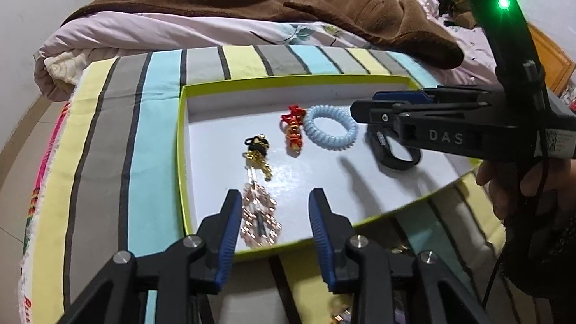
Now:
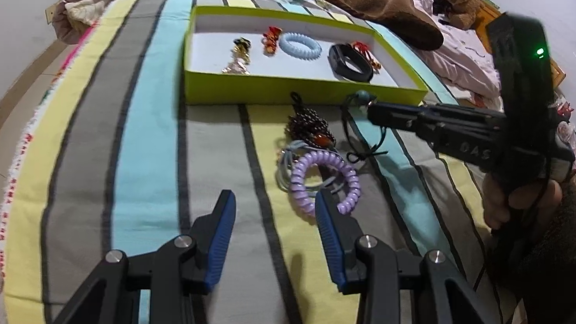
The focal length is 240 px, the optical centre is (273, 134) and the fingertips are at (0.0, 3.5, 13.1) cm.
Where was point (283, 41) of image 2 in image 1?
[309, 123]
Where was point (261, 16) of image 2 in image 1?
[275, 87]
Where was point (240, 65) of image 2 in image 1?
[259, 187]
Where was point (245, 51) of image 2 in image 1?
[263, 158]
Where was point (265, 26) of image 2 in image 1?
[282, 101]
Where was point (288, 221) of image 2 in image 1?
out of view
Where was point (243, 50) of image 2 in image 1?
[260, 158]
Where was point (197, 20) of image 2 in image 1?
[189, 104]
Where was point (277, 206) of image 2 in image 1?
out of view
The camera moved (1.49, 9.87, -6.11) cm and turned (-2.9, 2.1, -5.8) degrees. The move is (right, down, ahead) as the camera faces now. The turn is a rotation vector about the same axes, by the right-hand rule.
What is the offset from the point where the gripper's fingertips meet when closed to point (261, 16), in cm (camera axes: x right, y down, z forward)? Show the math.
In image 1: (275, 87)
Lens distortion: too large to triangulate
Depth by eye ≈ 29.1 cm
Right of the camera ≈ -1.7 cm
Down from the camera ≈ -15.7 cm
From the fingertips = (right, down, depth) - fingertips = (-1.7, -15.7, 29.1) - (0.0, 3.5, 13.1) = (-1.7, -19.2, 16.0) cm
Would closing now pinch that exact spot? no
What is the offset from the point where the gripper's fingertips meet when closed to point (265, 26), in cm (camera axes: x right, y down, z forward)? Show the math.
In image 1: (282, 101)
Lens distortion: too large to triangulate
Depth by eye ≈ 30.0 cm
Right of the camera ≈ -1.1 cm
Down from the camera ≈ -14.6 cm
From the fingertips = (right, down, depth) - fingertips = (-1.1, -14.6, 30.0) - (0.0, 3.5, 13.1) = (-1.1, -18.1, 16.9) cm
Would closing now pinch that exact spot? no
